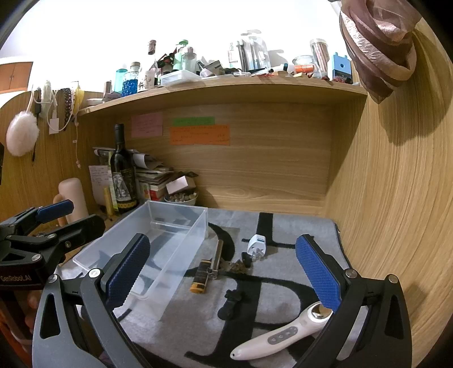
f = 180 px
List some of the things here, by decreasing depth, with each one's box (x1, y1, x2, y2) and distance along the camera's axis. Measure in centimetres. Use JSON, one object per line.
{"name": "pink sticky note", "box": [131, 112, 163, 138], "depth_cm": 56.8}
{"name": "orange sticky note", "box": [170, 125, 230, 145], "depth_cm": 53.2}
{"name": "dark wine bottle", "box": [110, 124, 138, 214], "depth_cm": 43.1}
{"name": "clear plastic bin", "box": [73, 200, 208, 320], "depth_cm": 41.9}
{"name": "black and orange tool", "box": [190, 240, 223, 294], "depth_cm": 29.3}
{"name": "clear plastic bin", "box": [161, 70, 201, 87], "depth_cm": 27.0}

